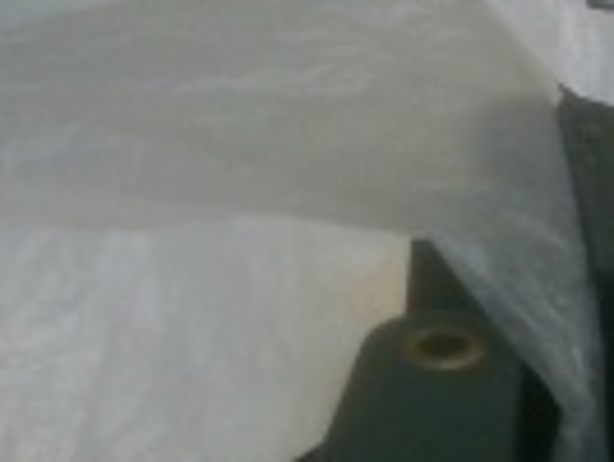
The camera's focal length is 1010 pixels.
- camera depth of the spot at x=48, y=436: 24 centimeters
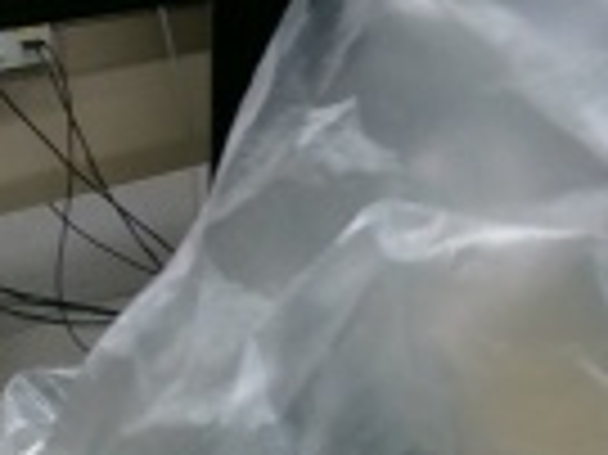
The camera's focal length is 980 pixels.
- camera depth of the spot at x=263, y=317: 8 centimeters
